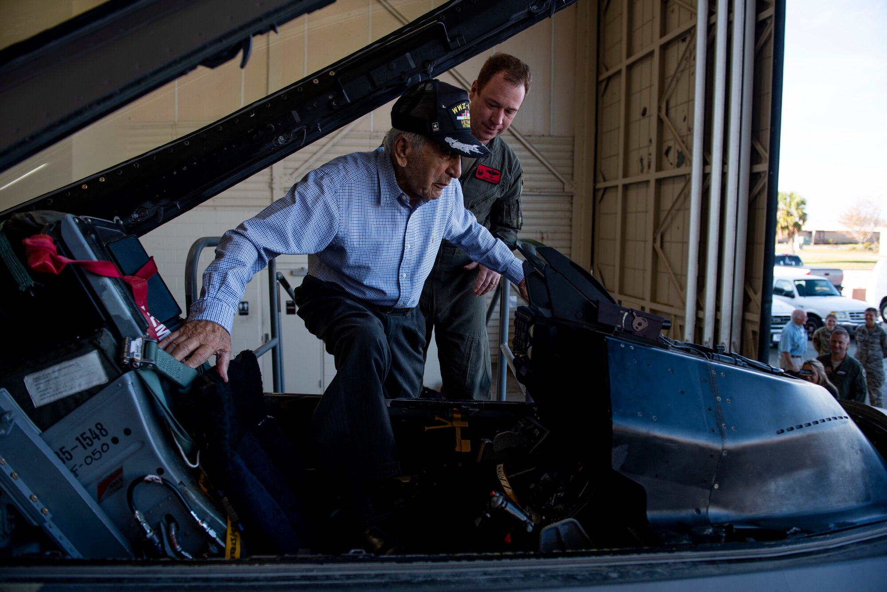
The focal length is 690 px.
Question: The blue checked dress shirt located at <350, 238> from the surface at <416, 433>, distance? Answer in centimeters.
Answer: 50

Question: Which lies at a shorter distance from the camera: the surface at <75, 472> or the blue checked dress shirt located at <350, 238>?
Answer: surface at <75, 472>

Question: The black mesh baseball cap located at <438, 116> — depth? Answer in centimeters.
Answer: 151

Question: Can you tell me which is farther away, the elderly man's dark trousers located at <361, 377> or the surface at <416, 433>?
Answer: surface at <416, 433>

Question: I want to know how far the elderly man in checked shirt located at <359, 278> is from the black mesh baseball cap located at <438, 116>. Answer in centimeters.
Answer: 43

Question: Find the distance between the elderly man in checked shirt located at <359, 278> and the camera. Answer in centimeters.
Answer: 166

